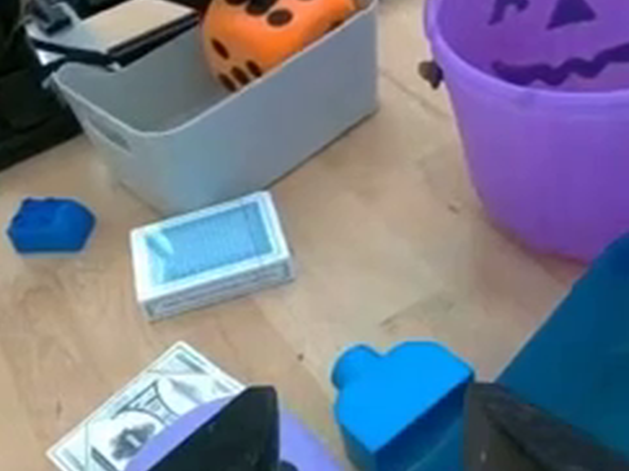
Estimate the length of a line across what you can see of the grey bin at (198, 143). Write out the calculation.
Actual span ≈ 19.3 cm
Edge pixels: (97, 147), (377, 61)
Apparent span = √((377 - 97)² + (147 - 61)²) = 293 px
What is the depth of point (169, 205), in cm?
53.7
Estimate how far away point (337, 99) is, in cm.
55.5
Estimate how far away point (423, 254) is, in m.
0.486
